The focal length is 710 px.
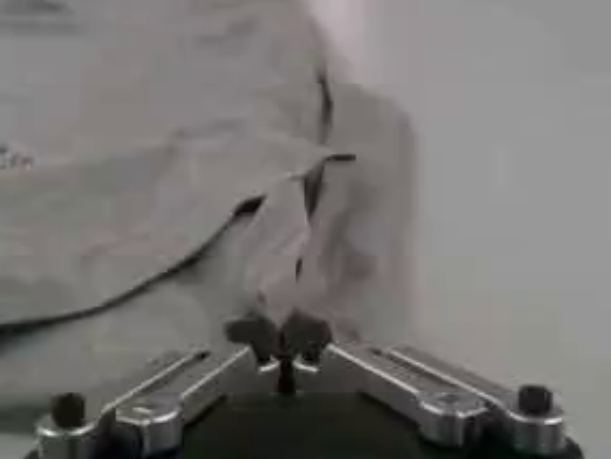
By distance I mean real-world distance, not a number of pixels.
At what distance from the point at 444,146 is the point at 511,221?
0.060 m

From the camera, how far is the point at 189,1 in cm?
48.1

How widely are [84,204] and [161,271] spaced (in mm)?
58

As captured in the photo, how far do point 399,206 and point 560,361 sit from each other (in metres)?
0.096

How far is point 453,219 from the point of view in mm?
310

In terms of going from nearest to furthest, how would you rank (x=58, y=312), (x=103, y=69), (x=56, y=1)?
1. (x=58, y=312)
2. (x=103, y=69)
3. (x=56, y=1)

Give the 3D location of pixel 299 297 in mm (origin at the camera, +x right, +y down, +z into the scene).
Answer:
(-3, 24, 258)

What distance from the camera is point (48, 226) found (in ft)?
0.965

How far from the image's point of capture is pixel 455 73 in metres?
0.407

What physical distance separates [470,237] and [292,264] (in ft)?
0.269

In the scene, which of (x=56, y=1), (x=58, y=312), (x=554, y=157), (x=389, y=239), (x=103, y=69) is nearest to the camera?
(x=58, y=312)

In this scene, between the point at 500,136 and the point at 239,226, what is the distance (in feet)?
0.482

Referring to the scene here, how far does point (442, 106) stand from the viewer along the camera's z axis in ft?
1.247

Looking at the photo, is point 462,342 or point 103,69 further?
point 103,69

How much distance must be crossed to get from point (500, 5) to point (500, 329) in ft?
0.969

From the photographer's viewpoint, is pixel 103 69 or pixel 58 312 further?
pixel 103 69

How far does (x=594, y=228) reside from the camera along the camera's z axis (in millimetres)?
306

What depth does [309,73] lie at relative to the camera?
399 mm

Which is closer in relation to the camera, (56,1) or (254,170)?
(254,170)

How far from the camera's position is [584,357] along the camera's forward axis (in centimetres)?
25.4

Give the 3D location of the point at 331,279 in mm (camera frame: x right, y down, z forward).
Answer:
(10, 19, 278)

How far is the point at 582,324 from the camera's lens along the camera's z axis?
26.5 cm

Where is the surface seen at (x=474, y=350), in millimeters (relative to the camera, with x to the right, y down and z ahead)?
(59, 42, 255)
